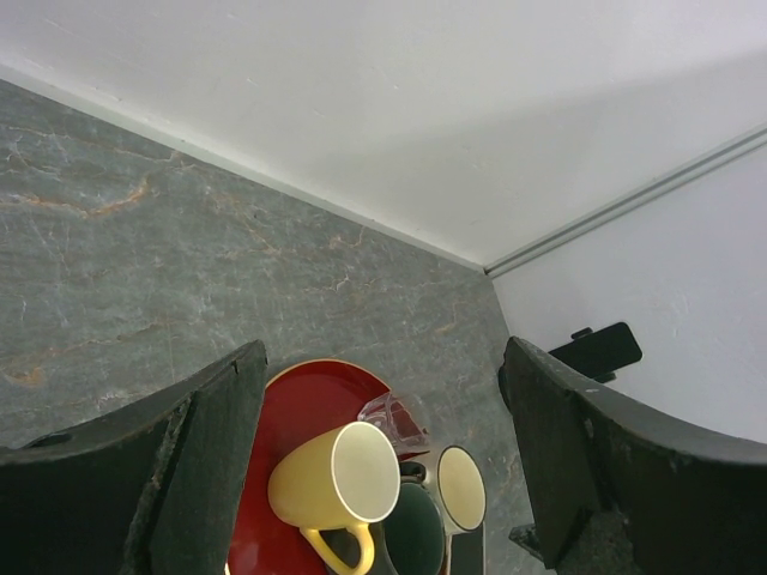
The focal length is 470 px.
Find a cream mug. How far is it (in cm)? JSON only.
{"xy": [337, 482], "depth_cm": 36.6}
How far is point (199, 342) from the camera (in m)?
0.45
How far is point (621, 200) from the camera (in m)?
0.94
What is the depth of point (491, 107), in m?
0.63
